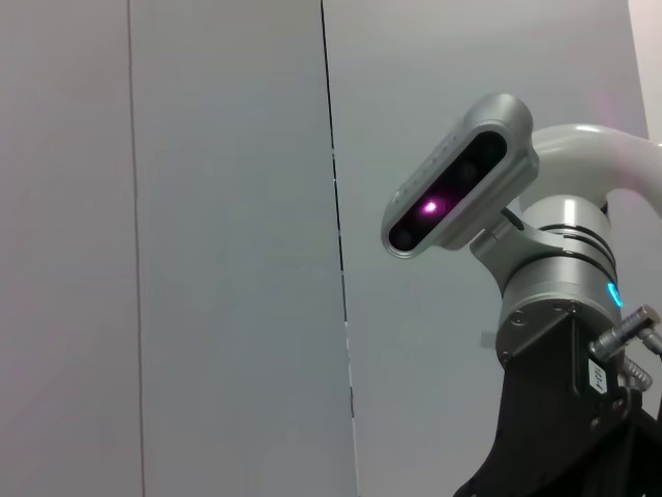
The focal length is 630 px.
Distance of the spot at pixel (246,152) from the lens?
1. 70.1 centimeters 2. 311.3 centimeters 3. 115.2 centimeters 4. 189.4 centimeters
1. 70.1 centimeters
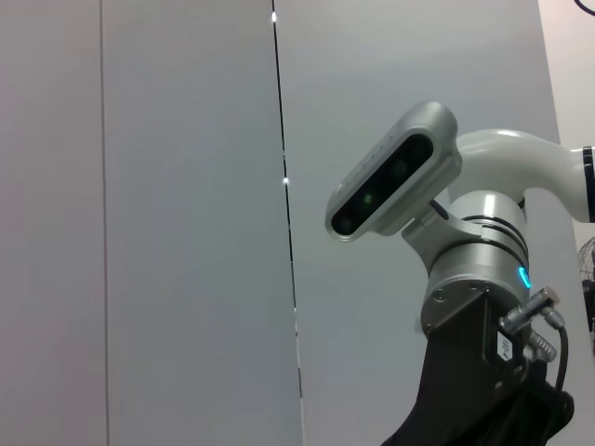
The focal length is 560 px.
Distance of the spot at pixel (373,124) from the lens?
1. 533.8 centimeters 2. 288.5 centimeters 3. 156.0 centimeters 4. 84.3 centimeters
4. 84.3 centimeters
